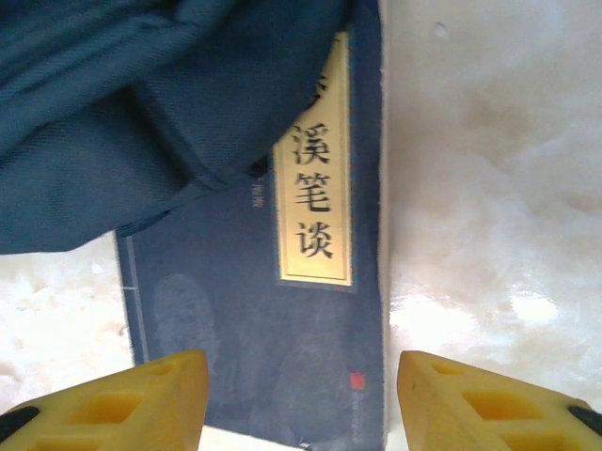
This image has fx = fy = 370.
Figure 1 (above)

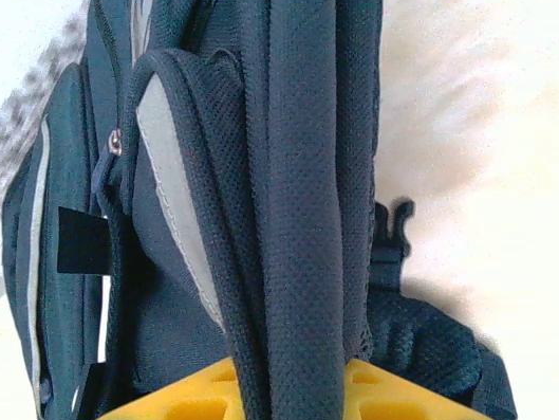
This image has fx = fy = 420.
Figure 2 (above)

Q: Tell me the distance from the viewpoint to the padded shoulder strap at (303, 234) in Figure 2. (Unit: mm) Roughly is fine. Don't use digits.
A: Seventy-one millimetres.
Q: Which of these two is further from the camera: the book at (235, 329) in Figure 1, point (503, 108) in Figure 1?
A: The book at (235, 329) in Figure 1.
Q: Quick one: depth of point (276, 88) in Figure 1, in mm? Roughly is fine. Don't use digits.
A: One hundred nineteen millimetres.
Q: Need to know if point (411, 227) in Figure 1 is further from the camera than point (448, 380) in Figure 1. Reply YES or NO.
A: YES.
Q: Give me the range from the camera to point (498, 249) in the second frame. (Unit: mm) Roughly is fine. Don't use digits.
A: Two hundred twenty-six millimetres.
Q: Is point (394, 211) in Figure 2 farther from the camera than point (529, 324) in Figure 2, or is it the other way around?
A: Point (394, 211) in Figure 2.
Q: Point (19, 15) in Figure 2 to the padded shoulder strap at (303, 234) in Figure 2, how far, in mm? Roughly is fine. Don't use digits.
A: Three hundred forty-two millimetres.
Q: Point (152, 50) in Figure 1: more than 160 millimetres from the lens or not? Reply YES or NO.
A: NO.
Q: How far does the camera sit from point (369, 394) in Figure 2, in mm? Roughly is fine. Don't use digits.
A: Seventy-two millimetres.
